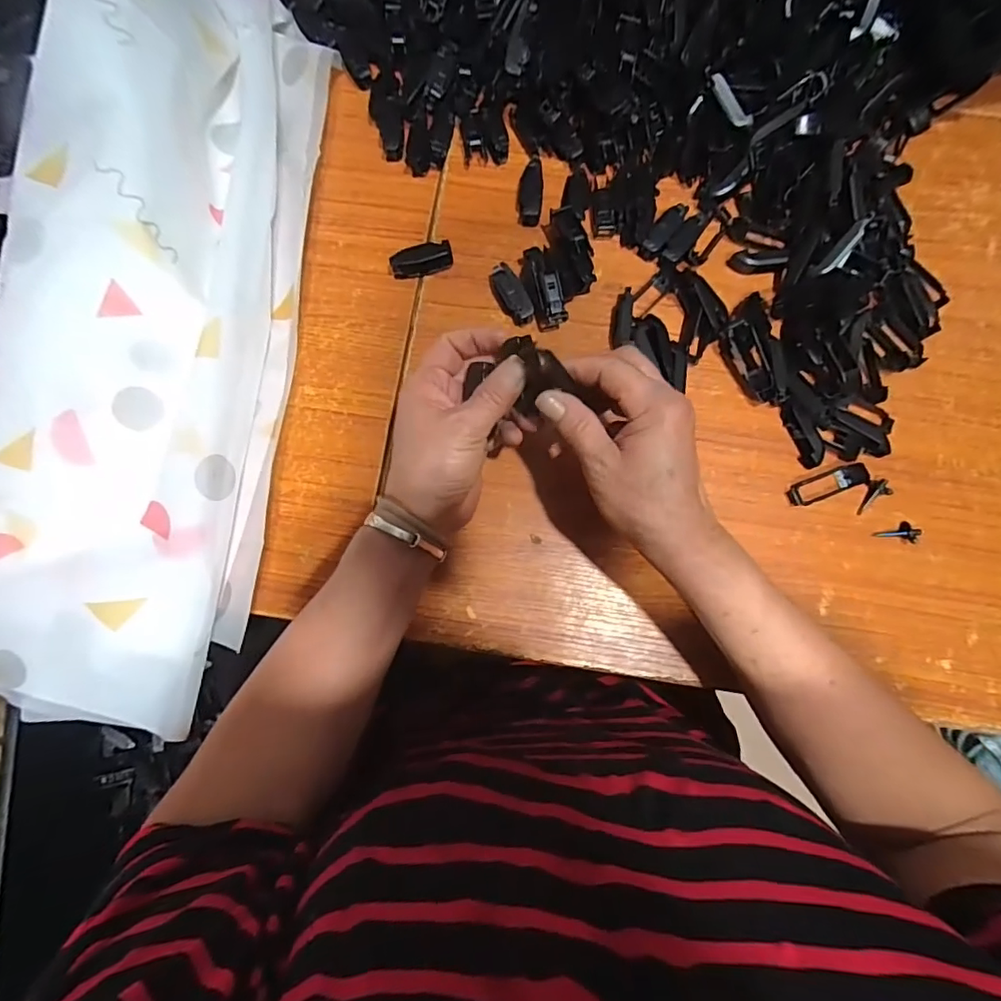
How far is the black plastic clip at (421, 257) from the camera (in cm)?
41.5
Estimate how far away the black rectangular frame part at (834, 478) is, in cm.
38.6
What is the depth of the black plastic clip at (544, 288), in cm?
40.2
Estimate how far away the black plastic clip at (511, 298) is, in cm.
40.8
